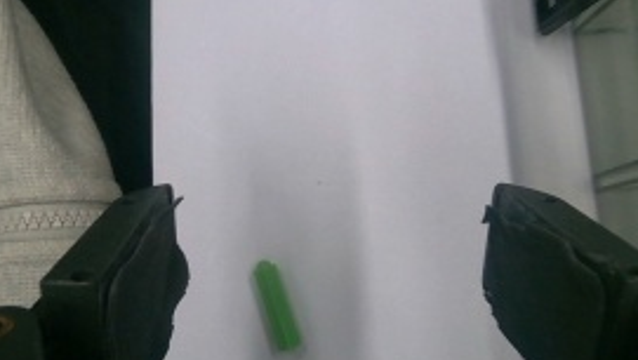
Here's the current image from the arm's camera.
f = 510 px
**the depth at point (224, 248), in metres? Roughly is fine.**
Roughly 0.15 metres.

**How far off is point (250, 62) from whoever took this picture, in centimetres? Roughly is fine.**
Looks like 16 centimetres.

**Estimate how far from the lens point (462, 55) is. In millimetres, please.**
Looks like 161 millimetres.

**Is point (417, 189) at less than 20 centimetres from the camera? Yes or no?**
yes

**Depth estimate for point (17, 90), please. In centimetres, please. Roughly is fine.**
17 centimetres from the camera.

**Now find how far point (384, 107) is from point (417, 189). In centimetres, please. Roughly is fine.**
approx 3 centimetres

